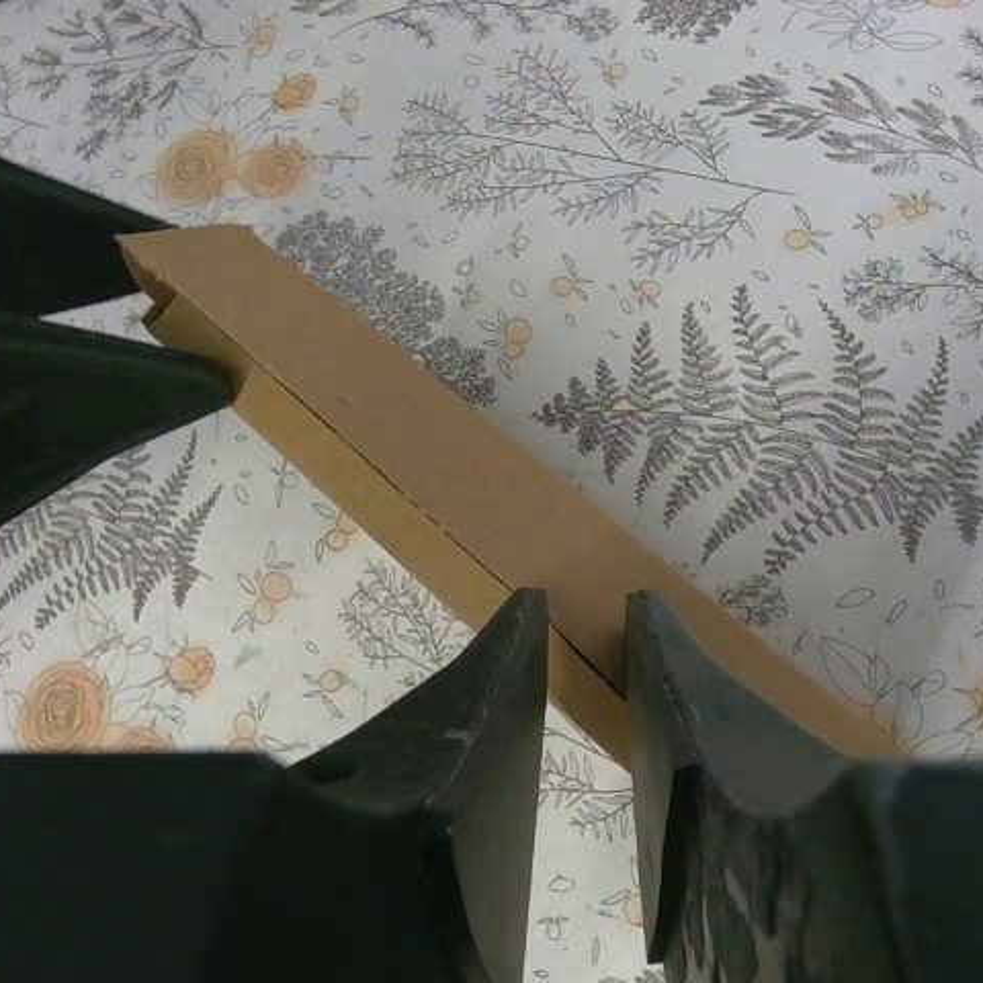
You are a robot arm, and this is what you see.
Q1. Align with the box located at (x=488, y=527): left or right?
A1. Left

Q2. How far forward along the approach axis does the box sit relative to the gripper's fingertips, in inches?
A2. 0.8 inches

